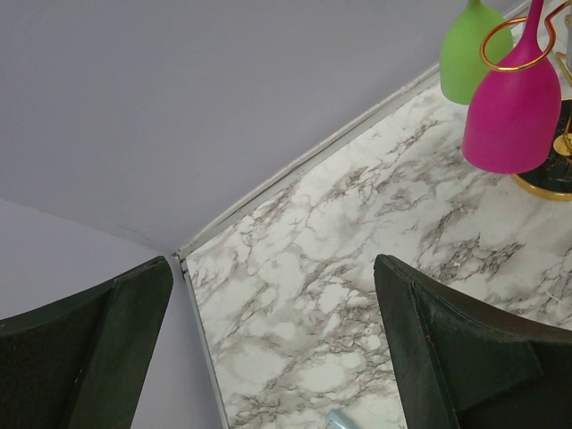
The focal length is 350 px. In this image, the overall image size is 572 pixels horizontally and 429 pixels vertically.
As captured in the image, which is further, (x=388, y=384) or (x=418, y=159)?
(x=418, y=159)

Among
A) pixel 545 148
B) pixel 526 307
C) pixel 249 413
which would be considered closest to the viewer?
pixel 545 148

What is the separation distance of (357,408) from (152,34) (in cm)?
59.3

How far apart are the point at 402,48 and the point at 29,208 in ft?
2.272

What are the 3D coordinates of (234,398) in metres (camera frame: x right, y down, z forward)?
(-0.096, 0.314, 0.611)

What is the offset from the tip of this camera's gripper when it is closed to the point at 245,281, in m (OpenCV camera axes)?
(-0.079, 0.105, 0.539)

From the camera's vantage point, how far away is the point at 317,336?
0.580m

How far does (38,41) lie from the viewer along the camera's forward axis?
41.2 cm

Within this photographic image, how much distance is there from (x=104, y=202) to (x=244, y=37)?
384 mm

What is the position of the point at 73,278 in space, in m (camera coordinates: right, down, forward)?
(-0.350, 0.096, 0.564)

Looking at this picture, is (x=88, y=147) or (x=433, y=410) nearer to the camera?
(x=433, y=410)

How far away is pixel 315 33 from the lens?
0.534 m

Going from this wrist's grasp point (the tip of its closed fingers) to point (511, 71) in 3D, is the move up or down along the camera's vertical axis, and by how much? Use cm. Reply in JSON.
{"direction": "up", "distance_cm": 14.5}

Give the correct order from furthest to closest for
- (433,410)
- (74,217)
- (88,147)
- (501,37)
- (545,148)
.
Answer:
1. (74,217)
2. (88,147)
3. (501,37)
4. (545,148)
5. (433,410)

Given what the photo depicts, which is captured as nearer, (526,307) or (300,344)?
(526,307)

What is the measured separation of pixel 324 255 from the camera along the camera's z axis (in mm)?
626

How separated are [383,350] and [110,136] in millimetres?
533

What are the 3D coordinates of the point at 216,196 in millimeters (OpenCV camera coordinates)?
(-152, -48, 737)

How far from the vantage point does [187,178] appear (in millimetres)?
670

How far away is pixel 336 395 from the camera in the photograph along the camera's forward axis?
53.4 centimetres

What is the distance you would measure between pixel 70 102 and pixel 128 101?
0.244 feet

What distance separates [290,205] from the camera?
0.702 m

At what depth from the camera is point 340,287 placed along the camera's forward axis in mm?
592

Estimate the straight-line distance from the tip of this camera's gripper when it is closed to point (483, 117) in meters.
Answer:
0.290

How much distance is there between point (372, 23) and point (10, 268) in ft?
2.145

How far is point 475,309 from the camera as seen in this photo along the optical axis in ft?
0.281

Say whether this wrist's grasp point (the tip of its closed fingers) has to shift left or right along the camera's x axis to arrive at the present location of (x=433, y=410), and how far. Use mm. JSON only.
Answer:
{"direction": "right", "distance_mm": 45}
